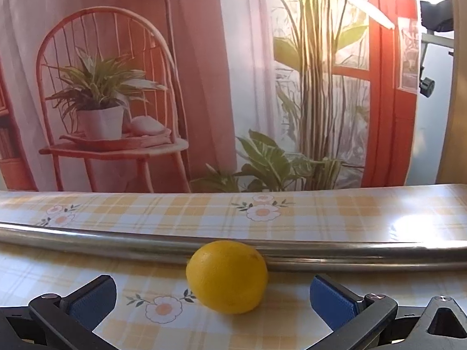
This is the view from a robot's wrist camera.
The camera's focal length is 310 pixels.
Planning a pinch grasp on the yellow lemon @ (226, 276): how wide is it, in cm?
Close to 6.2 cm.
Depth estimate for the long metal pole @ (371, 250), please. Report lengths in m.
The camera is 0.235 m from the long metal pole @ (371, 250).
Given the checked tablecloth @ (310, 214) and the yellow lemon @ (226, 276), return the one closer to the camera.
The yellow lemon is nearer.
